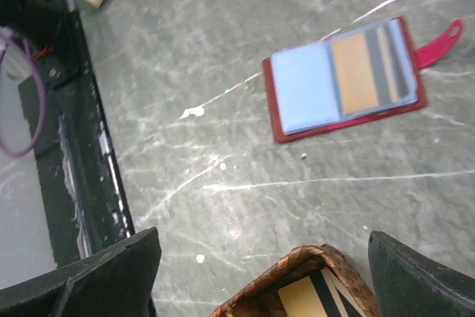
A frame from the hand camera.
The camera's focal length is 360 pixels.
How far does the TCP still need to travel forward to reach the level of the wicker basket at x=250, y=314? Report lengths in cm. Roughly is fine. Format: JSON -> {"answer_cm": 4}
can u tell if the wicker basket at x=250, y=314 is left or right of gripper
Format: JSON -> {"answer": "left"}
